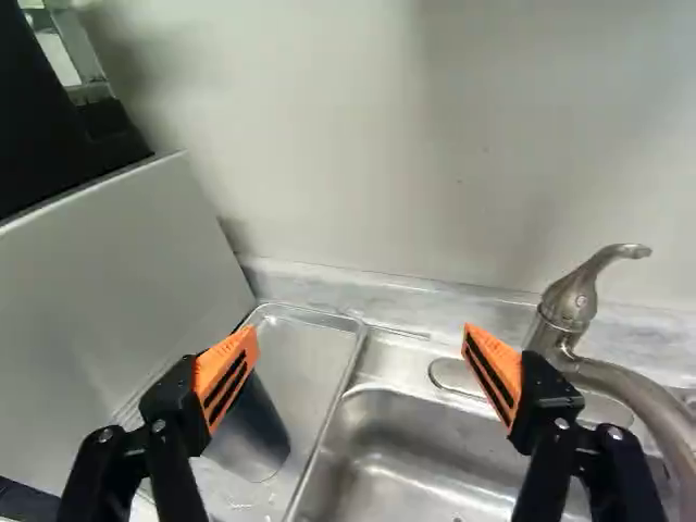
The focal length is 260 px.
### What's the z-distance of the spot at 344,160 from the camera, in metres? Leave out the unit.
0.359

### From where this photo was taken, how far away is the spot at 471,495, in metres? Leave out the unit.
0.441

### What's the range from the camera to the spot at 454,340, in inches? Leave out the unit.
17.8

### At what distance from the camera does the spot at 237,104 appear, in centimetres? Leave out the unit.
35.7

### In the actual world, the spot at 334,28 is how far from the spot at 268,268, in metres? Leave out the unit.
0.386

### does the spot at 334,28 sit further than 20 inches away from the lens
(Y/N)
N

